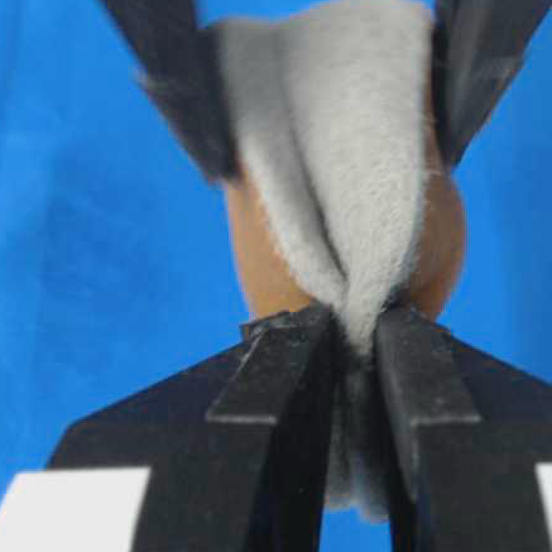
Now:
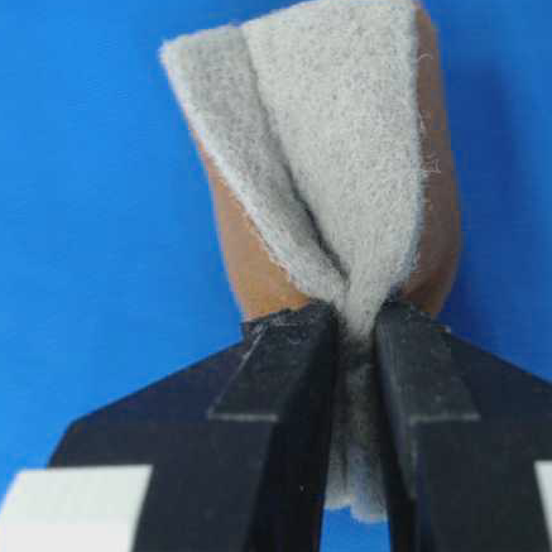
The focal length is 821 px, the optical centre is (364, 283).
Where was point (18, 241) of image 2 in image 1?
hidden
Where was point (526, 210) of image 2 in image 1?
out of view
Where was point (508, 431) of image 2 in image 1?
on the gripper
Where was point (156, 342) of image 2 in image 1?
hidden
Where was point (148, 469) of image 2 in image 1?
on the gripper
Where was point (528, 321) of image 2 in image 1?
out of view
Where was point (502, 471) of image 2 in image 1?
on the gripper
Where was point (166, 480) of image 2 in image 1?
on the gripper
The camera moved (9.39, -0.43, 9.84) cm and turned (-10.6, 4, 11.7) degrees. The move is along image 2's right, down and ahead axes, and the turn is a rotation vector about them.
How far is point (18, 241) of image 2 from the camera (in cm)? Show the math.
Match in image 1: hidden, so can't triangulate
Depth: about 18.9 cm
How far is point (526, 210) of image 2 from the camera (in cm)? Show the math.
Match in image 1: out of view, so can't triangulate
Depth: about 20.1 cm
